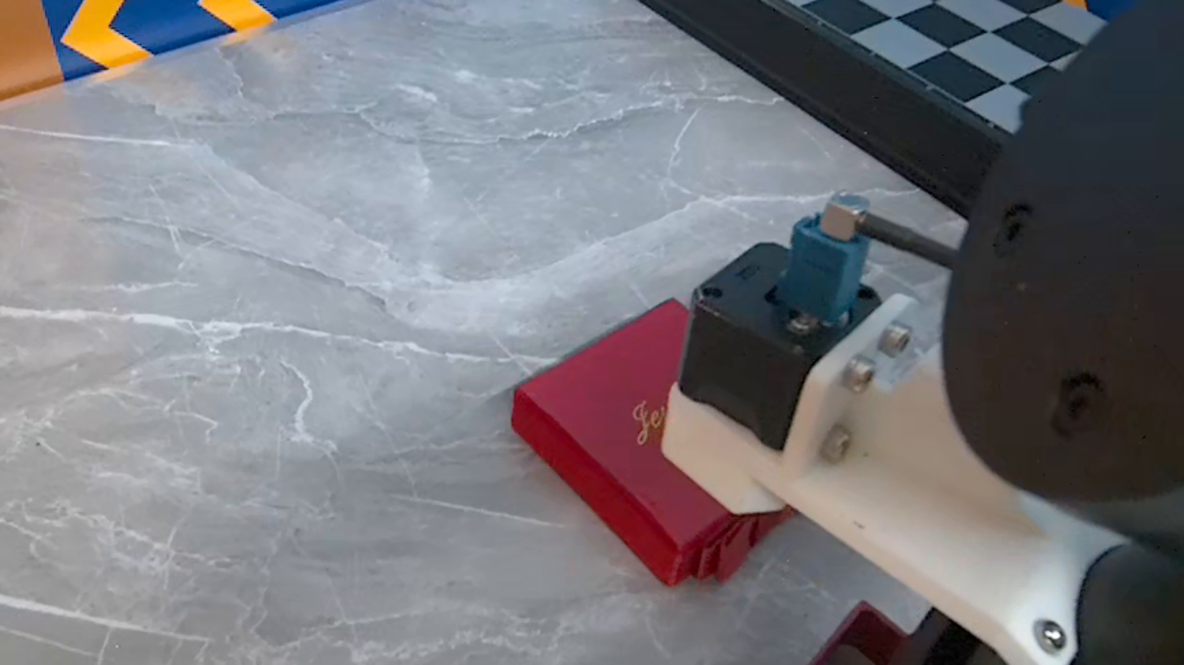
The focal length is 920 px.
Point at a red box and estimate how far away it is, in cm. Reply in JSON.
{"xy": [594, 404], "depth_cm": 33.7}
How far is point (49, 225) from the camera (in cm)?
42.1
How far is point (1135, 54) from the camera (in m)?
0.105
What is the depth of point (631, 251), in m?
0.426
